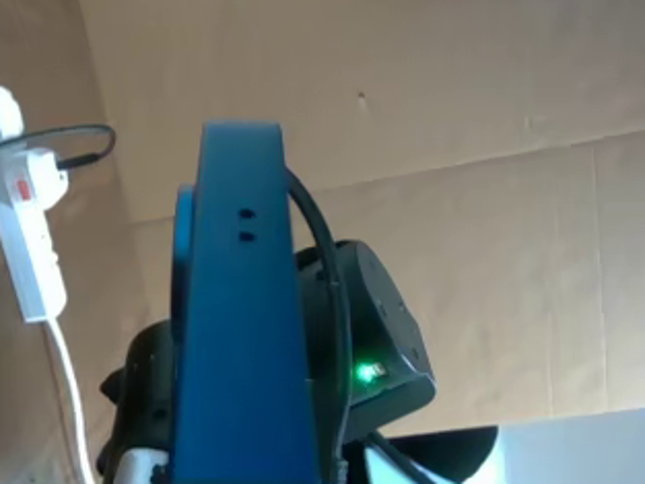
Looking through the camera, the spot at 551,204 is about 98.7 centimetres away.
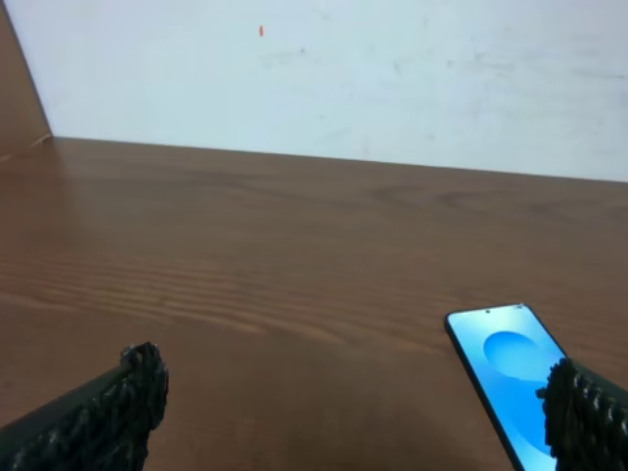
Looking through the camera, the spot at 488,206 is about 49.7 centimetres away.
